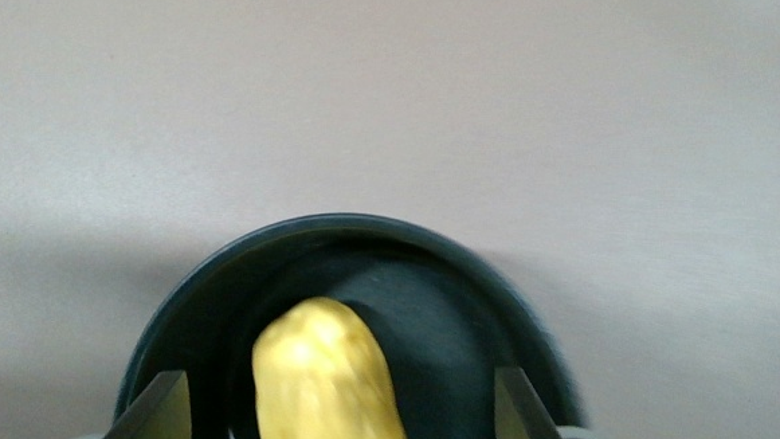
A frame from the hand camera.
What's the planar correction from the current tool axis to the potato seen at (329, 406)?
0.8 centimetres left, 3.3 centimetres down
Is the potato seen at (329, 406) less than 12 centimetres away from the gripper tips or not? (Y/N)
Y
